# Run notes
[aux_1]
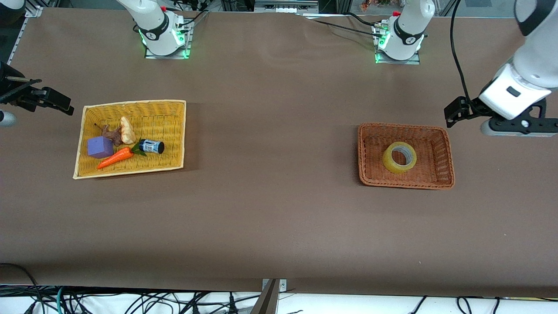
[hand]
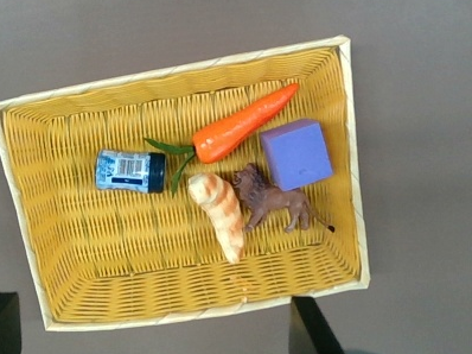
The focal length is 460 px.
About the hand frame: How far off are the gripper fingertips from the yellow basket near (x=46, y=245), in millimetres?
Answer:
My estimate: 424 millimetres.
